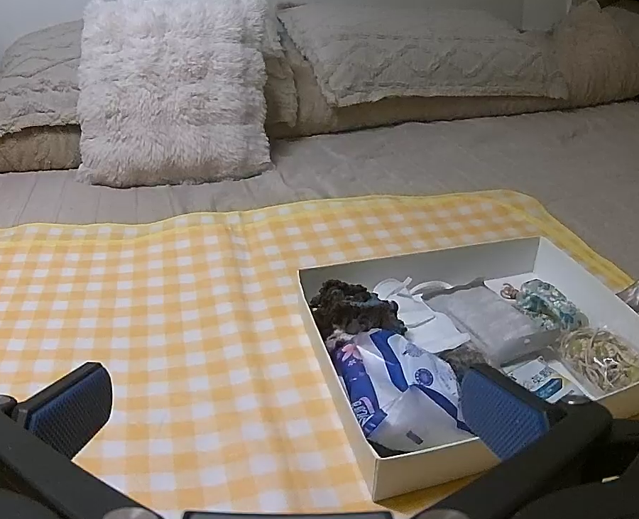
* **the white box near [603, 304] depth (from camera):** 52 centimeters
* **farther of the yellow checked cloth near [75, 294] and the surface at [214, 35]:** The surface at [214, 35]
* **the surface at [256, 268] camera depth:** 66 centimeters
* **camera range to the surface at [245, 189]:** 88 centimeters
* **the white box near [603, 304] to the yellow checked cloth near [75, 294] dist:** 61 centimeters
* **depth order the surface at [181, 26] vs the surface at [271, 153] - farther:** The surface at [271, 153]
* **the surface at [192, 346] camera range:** 53 centimeters
